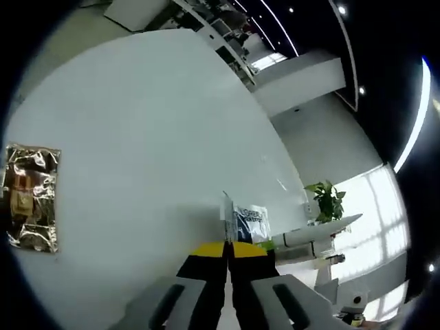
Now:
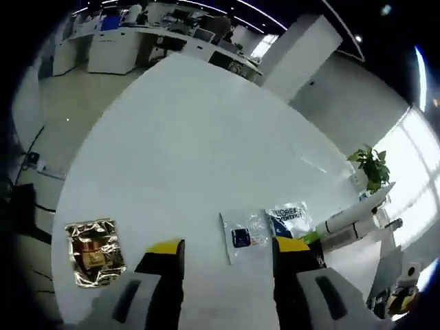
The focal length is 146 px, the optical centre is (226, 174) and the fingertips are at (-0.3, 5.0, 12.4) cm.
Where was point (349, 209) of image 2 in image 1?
[308, 228]
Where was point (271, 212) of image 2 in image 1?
[237, 209]
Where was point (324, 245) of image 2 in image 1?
[277, 257]
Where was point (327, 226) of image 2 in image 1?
[285, 238]
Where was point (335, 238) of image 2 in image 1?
[292, 252]
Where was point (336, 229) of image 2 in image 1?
[293, 243]
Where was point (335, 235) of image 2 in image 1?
[292, 249]
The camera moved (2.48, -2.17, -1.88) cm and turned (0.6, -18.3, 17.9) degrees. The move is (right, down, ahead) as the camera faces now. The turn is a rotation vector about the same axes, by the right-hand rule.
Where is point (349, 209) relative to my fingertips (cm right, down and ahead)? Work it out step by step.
Match in image 1: (308, 228)
Lens distortion: too large to triangulate
Depth by eye ≈ 16.9 cm
Right of the camera ≈ 20.1 cm
Down from the camera ≈ 5.7 cm
From the fingertips = (right, down, depth) - fingertips = (20.1, 5.7, 16.9) - (-0.3, 5.0, 12.4) = (20.4, 0.7, 4.5) cm
Would the fingertips close on that exact spot? no
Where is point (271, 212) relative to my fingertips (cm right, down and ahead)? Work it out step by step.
Match in image 1: (237, 209)
Lens distortion: too large to triangulate
Depth by eye ≈ 20.4 cm
Right of the camera ≈ 6.7 cm
Down from the camera ≈ 5.7 cm
From the fingertips = (right, down, depth) - fingertips = (6.7, 5.7, 20.4) - (-0.3, 5.0, 12.4) = (7.0, 0.7, 8.0) cm
Would the fingertips close on that exact spot? no
